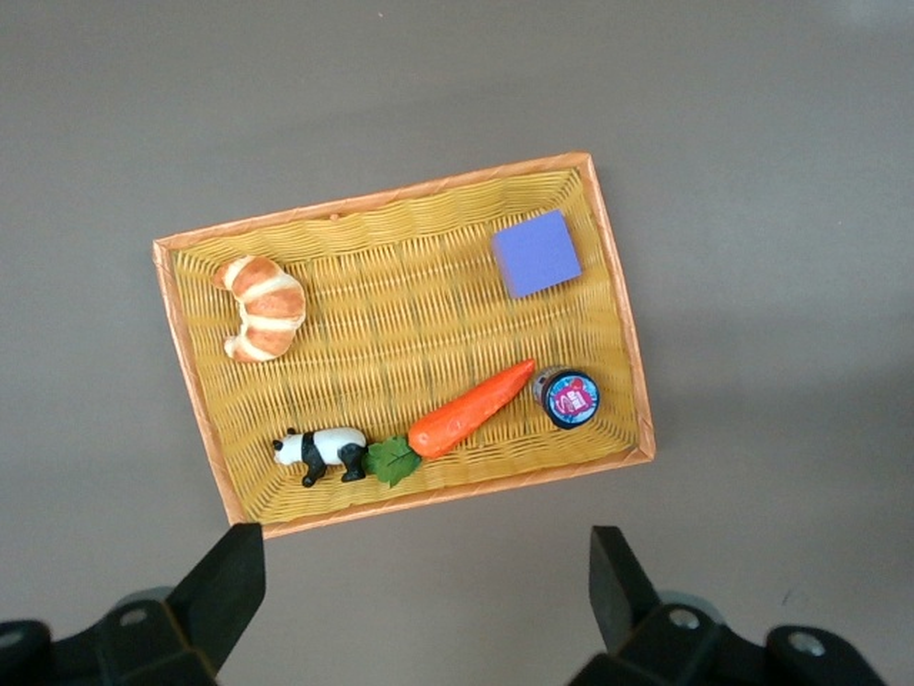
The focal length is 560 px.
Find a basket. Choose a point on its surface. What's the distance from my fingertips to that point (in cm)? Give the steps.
Where the fingertips would meet: at (426, 558), depth: about 16.4 cm
Basket: at (414, 320), depth: about 54.6 cm
Forward = object depth - fingertip depth = 54.6 - 16.4 = 38.2 cm
Right of the fingertips: about -3.5 cm
Down from the fingertips: about -9.0 cm
Total distance = sqrt(forward^2 + right^2 + down^2) = sqrt(38.2^2 + (-3.5)^2 + (-9.0)^2) = 39.4 cm
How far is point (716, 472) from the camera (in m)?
0.565
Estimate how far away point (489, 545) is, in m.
0.566
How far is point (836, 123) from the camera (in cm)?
54.4
